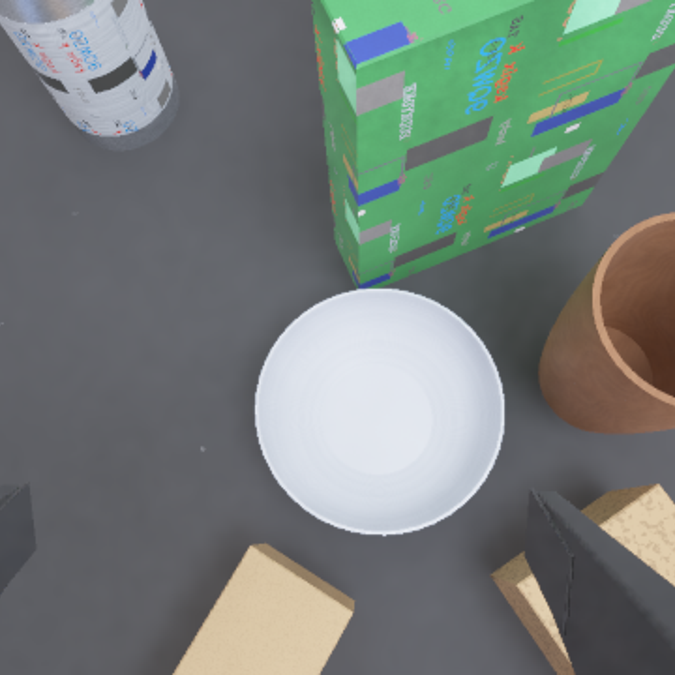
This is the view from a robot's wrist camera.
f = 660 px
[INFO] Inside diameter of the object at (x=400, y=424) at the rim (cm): 11.0
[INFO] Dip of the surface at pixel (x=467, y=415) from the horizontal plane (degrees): 43
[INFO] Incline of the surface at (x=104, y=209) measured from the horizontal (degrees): 0
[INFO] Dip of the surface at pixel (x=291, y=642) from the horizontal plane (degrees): 0
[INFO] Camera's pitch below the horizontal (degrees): 74
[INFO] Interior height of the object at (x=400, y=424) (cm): 3.8
